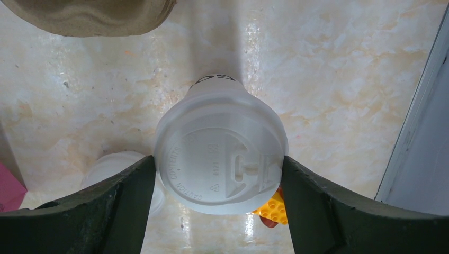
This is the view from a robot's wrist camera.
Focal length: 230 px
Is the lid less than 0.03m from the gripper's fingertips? yes
